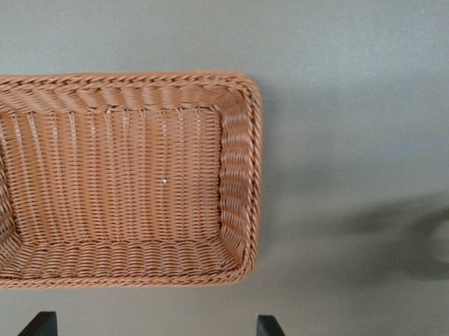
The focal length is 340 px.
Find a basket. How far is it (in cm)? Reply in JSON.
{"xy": [241, 178], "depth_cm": 39.5}
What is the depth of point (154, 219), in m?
0.451
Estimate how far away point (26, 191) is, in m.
0.437
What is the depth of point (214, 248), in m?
0.448
